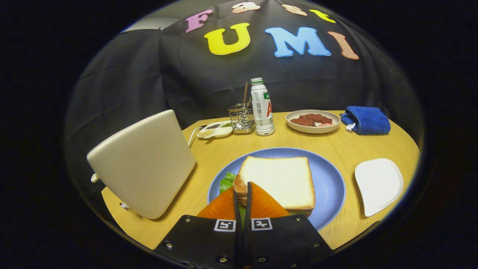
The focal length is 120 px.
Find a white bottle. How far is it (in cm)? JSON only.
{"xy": [262, 107], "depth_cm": 36.5}
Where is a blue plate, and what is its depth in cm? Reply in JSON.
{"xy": [330, 183], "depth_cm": 14.9}
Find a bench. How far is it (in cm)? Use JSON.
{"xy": [347, 147], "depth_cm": 24.0}
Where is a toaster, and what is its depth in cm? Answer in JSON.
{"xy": [143, 168], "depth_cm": 13.9}
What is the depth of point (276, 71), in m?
0.589
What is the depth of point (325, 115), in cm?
41.5
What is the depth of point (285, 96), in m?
0.645
